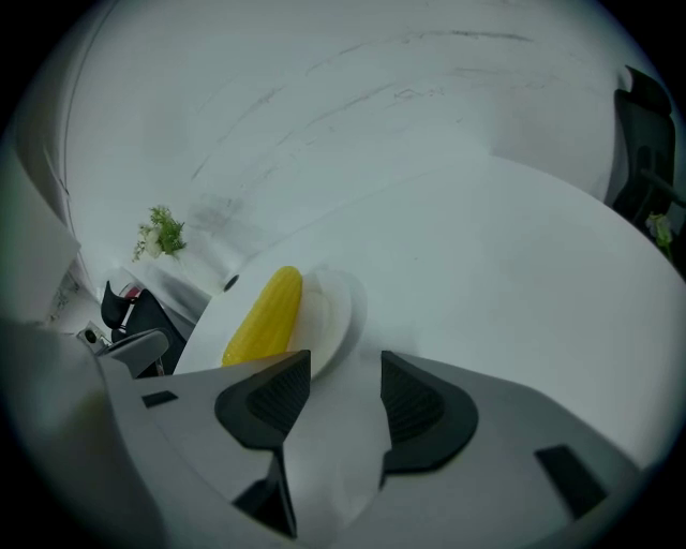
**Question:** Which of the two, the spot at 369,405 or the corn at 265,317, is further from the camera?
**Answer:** The corn at 265,317 is more distant.

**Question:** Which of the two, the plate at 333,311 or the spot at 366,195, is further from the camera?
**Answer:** The spot at 366,195 is more distant.

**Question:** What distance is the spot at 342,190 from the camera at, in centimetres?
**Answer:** Its depth is about 36.5 centimetres.

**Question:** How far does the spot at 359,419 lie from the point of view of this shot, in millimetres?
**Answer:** Looks like 89 millimetres.

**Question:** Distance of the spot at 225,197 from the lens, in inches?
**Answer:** Looks like 14.6 inches.

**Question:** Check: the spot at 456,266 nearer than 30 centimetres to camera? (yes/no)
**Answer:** yes

